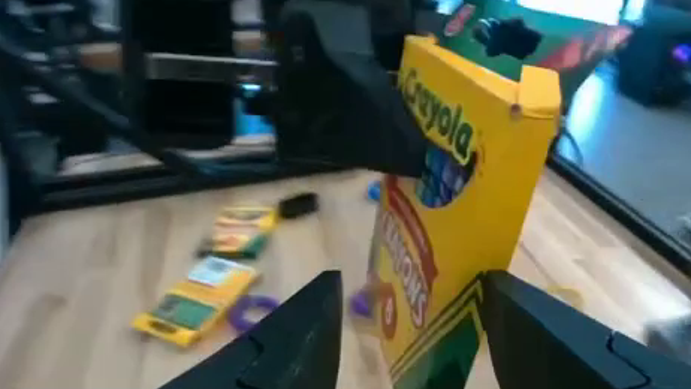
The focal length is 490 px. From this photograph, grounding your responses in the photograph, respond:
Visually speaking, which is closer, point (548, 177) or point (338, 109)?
point (338, 109)

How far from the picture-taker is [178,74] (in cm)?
18.8

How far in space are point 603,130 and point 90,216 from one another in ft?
9.86

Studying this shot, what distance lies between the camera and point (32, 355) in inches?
17.83

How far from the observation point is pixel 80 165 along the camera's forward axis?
0.77 metres

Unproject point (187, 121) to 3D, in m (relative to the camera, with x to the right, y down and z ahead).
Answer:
(-0.061, -0.028, 0.197)

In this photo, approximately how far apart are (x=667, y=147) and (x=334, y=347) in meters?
3.18

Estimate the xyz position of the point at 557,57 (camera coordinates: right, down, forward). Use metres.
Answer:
(0.046, -0.030, 0.104)

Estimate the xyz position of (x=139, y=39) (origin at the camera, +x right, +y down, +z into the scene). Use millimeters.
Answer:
(-73, -55, 180)

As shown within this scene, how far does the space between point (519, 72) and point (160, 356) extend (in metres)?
0.42

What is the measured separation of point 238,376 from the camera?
6.2 centimetres

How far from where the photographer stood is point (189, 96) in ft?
0.63

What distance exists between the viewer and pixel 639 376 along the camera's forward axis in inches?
2.36

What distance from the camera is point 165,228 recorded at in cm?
62.8

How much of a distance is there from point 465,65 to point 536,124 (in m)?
0.04

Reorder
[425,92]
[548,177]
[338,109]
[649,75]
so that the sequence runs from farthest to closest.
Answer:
[649,75] → [548,177] → [338,109] → [425,92]

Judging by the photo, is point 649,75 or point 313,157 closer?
point 313,157

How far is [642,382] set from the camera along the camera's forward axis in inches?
2.29

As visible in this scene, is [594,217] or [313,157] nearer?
[313,157]

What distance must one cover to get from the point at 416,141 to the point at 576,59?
5.0 cm

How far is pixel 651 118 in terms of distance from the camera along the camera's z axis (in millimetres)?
3050

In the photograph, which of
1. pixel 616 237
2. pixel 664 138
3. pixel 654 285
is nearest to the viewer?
pixel 654 285

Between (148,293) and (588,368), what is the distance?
518 millimetres
